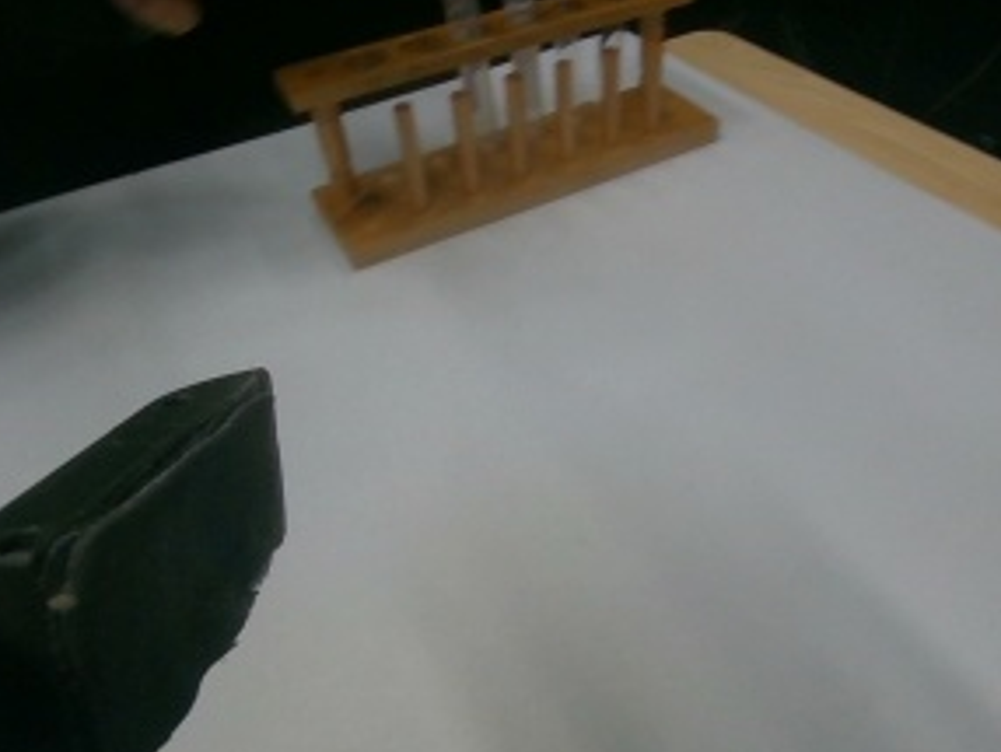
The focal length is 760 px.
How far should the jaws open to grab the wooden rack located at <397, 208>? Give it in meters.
0.096 m.
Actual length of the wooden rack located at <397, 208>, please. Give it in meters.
0.205 m.
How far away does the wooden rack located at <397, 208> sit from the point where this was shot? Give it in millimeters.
416 mm.
